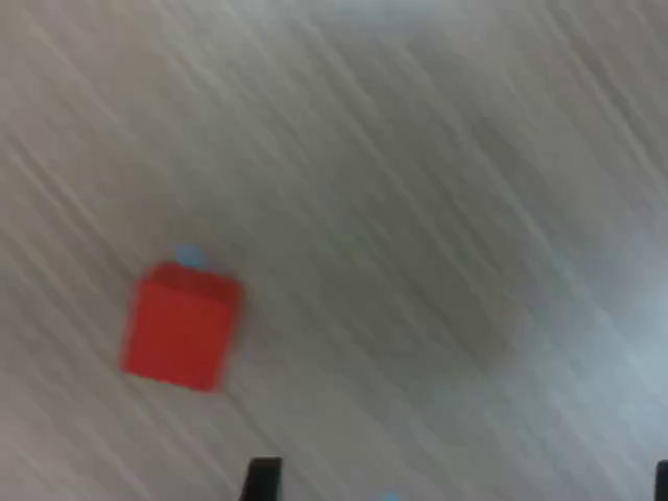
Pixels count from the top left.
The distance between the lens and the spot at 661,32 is 0.181 m.
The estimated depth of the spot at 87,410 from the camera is 0.197 m.
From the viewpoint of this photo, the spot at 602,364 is 0.197 m away.
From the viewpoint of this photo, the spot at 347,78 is 0.182 m away.
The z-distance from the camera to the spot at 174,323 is 0.166 m.
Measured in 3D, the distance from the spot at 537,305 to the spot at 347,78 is 0.088 m.
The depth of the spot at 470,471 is 0.202 m.
